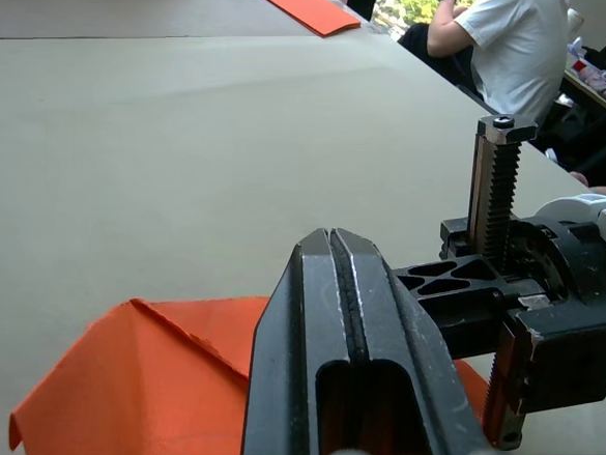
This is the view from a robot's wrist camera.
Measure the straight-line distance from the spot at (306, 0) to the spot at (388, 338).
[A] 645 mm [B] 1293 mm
[A] 645 mm
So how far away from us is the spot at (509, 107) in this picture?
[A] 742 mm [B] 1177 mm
[B] 1177 mm
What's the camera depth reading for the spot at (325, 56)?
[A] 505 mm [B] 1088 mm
[A] 505 mm
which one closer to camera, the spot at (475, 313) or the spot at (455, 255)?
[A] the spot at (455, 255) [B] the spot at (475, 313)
[B] the spot at (475, 313)
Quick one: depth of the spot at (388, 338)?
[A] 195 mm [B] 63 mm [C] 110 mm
[B] 63 mm
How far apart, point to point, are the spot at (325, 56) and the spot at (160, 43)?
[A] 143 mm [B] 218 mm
[B] 218 mm
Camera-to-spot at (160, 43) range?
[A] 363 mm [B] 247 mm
[A] 363 mm
